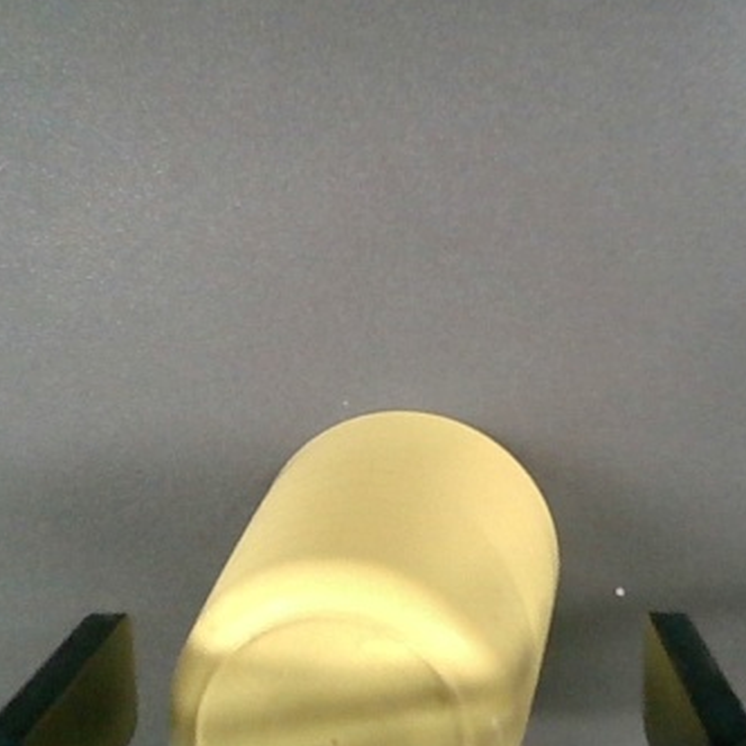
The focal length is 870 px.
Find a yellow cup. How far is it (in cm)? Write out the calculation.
Pixel: (356, 684)
Edge pixels: (205, 608), (532, 690)
Size in pixels = √((532 − 205)² + (690 − 608)²) = 337 px
True size ≈ 5.5 cm
Depth = focal length × true size / size in pixels = 870 × 5.5 / 337 = 14.2 cm
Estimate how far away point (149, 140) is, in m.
0.212
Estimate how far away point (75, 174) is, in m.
0.214
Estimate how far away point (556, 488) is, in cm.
21.3
